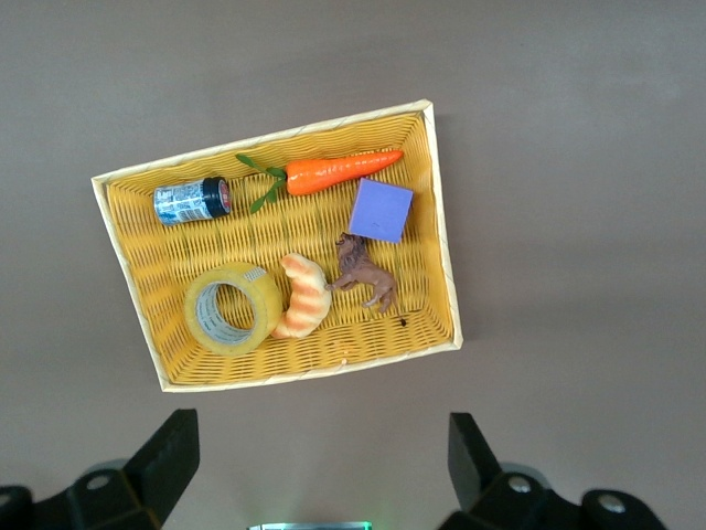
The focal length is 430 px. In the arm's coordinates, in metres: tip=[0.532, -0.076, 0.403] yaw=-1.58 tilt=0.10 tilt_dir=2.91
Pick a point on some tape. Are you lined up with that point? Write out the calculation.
Tape: at (232, 341)
Spot straight below the gripper: (350, 250)
Error right in the picture: about -0.150 m
Error up in the picture: about -0.111 m
Picture right, in the arm's axes = (cos(yaw), sin(yaw)) = (cos(-1.58), sin(-1.58)) = (-0.009, -1.000)
Picture up, in the arm's axes = (-sin(yaw), cos(yaw)) = (1.000, -0.009)
Move = error right * picture right + error up * picture up = -0.150 * (-0.009, -1.000) + (-0.111) * (1.000, -0.009) = (-0.110, 0.151) m
Target = tip + move = (0.532, -0.076) + (-0.110, 0.151) = (0.422, 0.075) m
Distance to move = sqrt((-0.110)^2 + 0.151^2) = 0.187 m
Lined up (within 0.02 m)? 0.187 >= 0.02, so no
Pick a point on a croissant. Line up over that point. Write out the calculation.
Croissant: at (310, 303)
Spot straight below the gripper: (350, 250)
Error right in the picture: about -0.051 m
Error up in the picture: about -0.065 m
Picture right, in the arm's axes = (cos(yaw), sin(yaw)) = (cos(-1.58), sin(-1.58)) = (-0.009, -1.000)
Picture up, in the arm's axes = (-sin(yaw), cos(yaw)) = (1.000, -0.009)
Move = error right * picture right + error up * picture up = -0.051 * (-0.009, -1.000) + (-0.065) * (1.000, -0.009) = (-0.065, 0.052) m
Target = tip + move = (0.532, -0.076) + (-0.065, 0.052) = (0.467, -0.024) m
Distance to move = sqrt((-0.065)^2 + 0.052^2) = 0.083 m
Lined up to begin with (within 0.02 m)? 0.083 >= 0.02, so no
